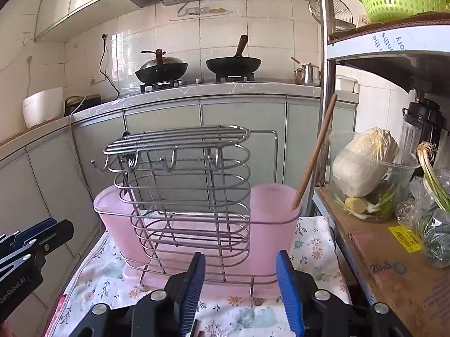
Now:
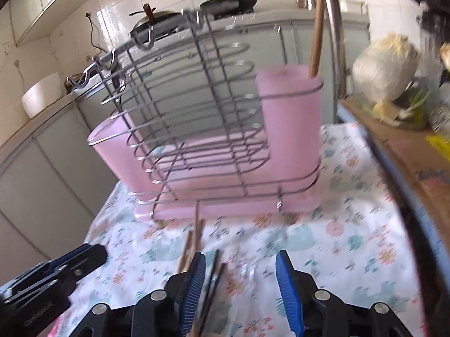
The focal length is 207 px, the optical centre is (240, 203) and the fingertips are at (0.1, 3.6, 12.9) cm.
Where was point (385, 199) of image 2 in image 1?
[340, 289]
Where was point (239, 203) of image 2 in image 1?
[218, 285]
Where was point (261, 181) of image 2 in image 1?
[239, 274]
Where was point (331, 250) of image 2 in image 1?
[288, 329]
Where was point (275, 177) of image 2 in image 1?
[250, 272]
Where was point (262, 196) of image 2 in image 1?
[237, 283]
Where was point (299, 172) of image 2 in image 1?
[270, 270]
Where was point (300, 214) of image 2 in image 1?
[266, 299]
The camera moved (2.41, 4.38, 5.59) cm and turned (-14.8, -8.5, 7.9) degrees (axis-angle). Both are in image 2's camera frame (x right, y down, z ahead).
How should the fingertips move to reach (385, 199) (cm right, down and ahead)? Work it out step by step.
In image 1: (340, 289)
Lens distortion: too large to triangulate
Estimated depth ≈ 21.6 cm
Right of the camera ≈ 18.4 cm
Down from the camera ≈ -0.5 cm
Offset = (right, down, depth) - fingertips = (18.4, -0.5, 21.6) - (0.1, 3.6, 12.9) = (18.3, -4.1, 8.7) cm
Between the fingers? no
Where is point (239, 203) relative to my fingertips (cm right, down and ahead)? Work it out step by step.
In image 1: (218, 285)
Lens distortion: too large to triangulate
Estimated depth ≈ 24.4 cm
Right of the camera = (x - centre x) * depth / focal length = (239 - 240) * 24.4 / 207 = -0.1 cm
Down from the camera = (y - centre y) * depth / focal length = (203 - 203) * 24.4 / 207 = 0.0 cm
Offset = (right, down, depth) - fingertips = (-0.1, 0.0, 24.4) - (0.1, 3.6, 12.9) = (-0.2, -3.6, 11.5) cm
Between the fingers? no
